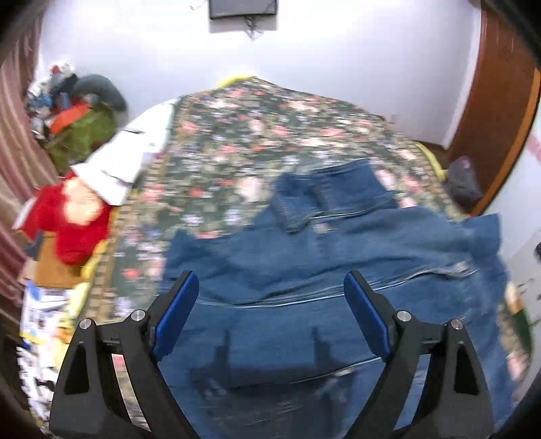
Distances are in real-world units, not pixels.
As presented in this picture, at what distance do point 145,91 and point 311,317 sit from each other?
5.350 feet

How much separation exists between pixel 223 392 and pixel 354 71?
1728mm

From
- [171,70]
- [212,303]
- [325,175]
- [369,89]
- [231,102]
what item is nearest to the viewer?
[212,303]

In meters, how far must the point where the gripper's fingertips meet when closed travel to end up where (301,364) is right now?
0.14

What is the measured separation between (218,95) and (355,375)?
0.77 m

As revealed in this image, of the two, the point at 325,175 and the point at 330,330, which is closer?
the point at 330,330

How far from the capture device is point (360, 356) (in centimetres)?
17.6

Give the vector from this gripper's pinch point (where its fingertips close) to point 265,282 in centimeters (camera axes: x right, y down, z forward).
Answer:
(-0.8, 5.0, 13.1)

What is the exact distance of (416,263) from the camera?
0.24 metres

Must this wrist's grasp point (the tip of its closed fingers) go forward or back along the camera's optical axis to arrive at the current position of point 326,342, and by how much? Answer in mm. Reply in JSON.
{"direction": "forward", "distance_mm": 66}

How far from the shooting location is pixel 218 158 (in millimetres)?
429

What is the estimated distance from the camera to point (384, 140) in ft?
1.57

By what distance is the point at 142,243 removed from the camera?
0.27 metres

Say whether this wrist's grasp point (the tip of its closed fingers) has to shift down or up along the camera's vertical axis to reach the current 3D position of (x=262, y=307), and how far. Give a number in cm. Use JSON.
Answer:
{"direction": "down", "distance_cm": 7.8}

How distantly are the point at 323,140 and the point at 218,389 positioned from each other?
1.587 ft

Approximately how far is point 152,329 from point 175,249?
18.9 centimetres

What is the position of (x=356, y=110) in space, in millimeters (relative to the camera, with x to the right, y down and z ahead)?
(282, -357, 588)

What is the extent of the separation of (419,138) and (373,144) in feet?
5.96

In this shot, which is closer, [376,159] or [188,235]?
[188,235]

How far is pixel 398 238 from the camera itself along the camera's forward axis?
10.69 inches

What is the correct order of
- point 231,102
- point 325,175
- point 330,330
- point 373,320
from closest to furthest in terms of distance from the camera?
point 373,320
point 330,330
point 325,175
point 231,102

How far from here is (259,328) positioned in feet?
0.74

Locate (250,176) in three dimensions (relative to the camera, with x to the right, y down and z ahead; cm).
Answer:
(-4.0, -7.8, 38.2)

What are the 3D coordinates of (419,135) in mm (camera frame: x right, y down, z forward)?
(1481, -829, 1578)

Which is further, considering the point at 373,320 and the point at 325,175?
the point at 325,175

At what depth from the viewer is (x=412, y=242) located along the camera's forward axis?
261mm

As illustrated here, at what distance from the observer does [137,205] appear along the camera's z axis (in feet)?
1.05
